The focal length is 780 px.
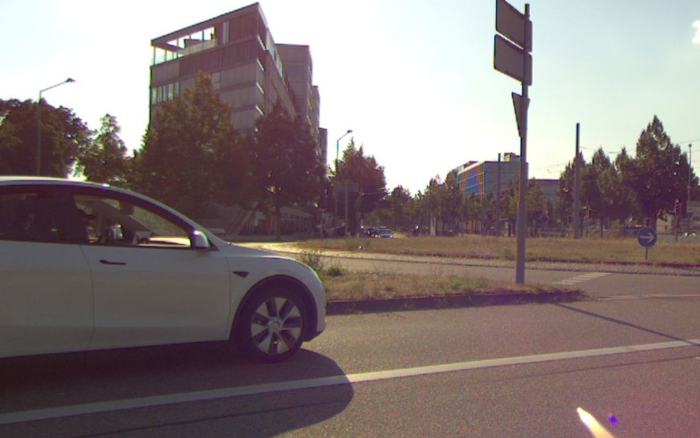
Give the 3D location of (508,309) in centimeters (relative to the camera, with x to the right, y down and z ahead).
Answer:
(233, 128, 1130)

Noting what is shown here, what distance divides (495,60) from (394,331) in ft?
19.4

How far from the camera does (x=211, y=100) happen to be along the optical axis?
68.7 metres

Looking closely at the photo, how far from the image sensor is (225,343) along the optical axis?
735 centimetres

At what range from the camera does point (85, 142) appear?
59429mm

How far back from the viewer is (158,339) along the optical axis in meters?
7.03

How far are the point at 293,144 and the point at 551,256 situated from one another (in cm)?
5194

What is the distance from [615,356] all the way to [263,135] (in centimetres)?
6539

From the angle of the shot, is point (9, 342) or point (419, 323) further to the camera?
point (419, 323)

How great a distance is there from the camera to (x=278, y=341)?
839cm

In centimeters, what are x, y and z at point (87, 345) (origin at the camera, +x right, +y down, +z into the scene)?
(-206, 97, 665)

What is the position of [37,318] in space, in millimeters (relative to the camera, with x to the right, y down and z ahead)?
(-2347, 728, 6390)

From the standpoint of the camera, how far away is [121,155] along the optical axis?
198ft

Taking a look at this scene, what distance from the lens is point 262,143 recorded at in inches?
2924

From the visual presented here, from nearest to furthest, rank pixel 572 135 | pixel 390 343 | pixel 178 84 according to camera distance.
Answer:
pixel 390 343, pixel 572 135, pixel 178 84

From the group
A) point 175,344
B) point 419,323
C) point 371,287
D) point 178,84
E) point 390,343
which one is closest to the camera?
point 175,344

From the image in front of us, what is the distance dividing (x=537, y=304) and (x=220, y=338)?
6014mm

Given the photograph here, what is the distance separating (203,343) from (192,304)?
1.15 feet

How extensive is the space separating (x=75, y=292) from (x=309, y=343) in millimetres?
2520

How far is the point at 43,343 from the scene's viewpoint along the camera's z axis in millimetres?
6466

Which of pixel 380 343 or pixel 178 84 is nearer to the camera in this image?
pixel 380 343

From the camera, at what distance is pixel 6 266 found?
20.6ft

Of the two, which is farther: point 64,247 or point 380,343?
point 380,343
